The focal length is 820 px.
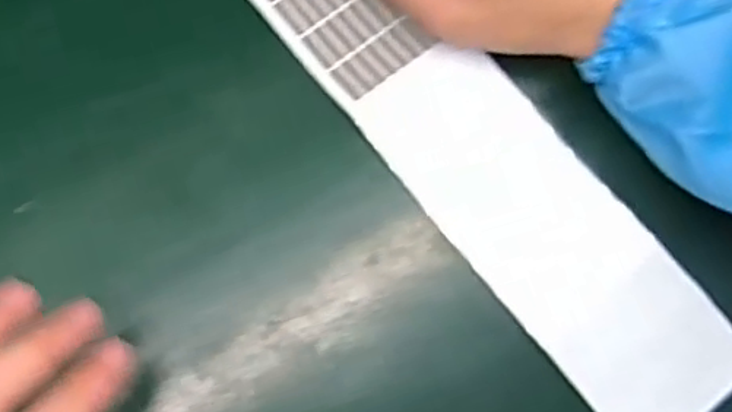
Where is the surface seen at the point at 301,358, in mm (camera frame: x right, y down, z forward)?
(-28, 64, 349)

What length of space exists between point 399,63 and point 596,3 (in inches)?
3.46

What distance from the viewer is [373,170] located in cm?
36.5

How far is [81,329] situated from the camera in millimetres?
257

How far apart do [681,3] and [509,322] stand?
14.9 centimetres

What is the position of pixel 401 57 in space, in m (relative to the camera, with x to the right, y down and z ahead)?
(0.015, -0.069, 0.382)

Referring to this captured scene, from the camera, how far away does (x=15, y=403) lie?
23.9 centimetres

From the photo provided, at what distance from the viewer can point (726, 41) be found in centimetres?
34.2

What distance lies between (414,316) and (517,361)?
0.151ft

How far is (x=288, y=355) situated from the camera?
34.8 centimetres

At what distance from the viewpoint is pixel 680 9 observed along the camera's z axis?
34.8 centimetres

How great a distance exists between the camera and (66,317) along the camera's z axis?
257 mm

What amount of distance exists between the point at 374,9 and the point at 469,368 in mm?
168

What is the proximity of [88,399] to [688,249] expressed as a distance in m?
0.259

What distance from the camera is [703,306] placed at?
14.65 inches

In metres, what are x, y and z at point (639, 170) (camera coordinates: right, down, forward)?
(0.120, -0.017, 0.382)

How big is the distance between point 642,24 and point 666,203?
0.081m

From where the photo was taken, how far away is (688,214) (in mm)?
377
